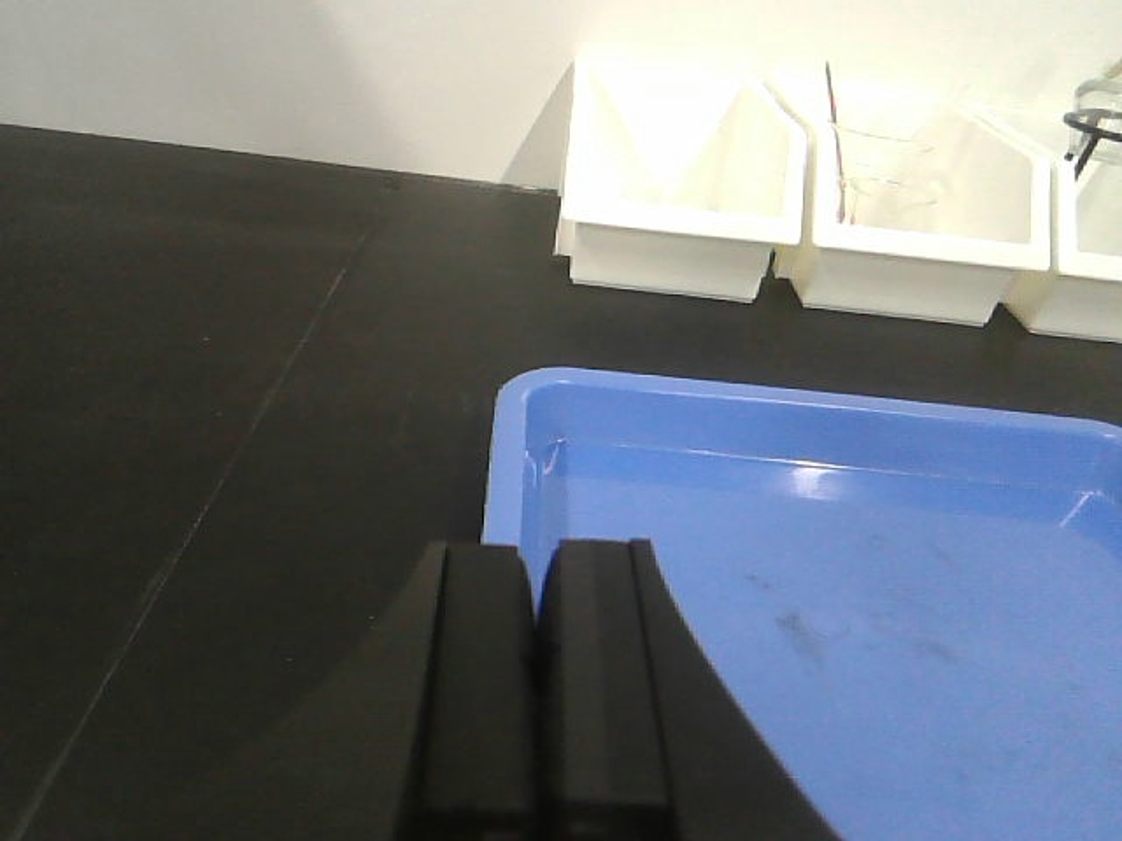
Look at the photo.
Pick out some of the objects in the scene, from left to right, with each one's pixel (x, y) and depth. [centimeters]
1. white plastic bin: [684, 179], 77.2 cm
2. blue plastic tray: [917, 608], 37.1 cm
3. white plastic bin: [919, 209], 72.0 cm
4. white plastic bin: [1080, 293], 59.9 cm

